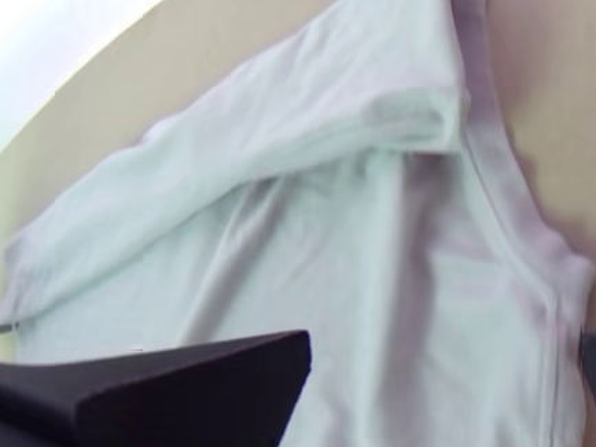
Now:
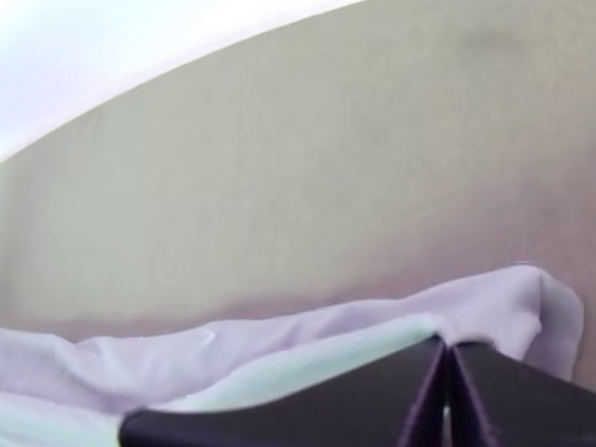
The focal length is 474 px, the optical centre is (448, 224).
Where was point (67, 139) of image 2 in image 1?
[124, 40]
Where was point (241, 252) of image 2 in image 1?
[270, 29]
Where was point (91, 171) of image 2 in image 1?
[147, 46]
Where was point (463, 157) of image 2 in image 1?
out of view
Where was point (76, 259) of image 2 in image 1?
[129, 107]
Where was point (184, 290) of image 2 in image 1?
[225, 72]
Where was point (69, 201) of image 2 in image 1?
[125, 75]
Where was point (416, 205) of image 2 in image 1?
out of view
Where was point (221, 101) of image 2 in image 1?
out of view
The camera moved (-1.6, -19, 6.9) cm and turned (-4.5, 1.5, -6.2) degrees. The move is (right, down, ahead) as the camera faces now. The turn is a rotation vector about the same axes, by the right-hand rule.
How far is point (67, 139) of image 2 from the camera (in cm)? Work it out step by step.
Match in image 1: (124, 40)
Lens distortion: too large to triangulate
Estimated depth ~ 28.9 cm
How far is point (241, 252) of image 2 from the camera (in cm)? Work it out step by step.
Match in image 1: (270, 29)
Lens distortion: too large to triangulate
Estimated depth ~ 21.7 cm
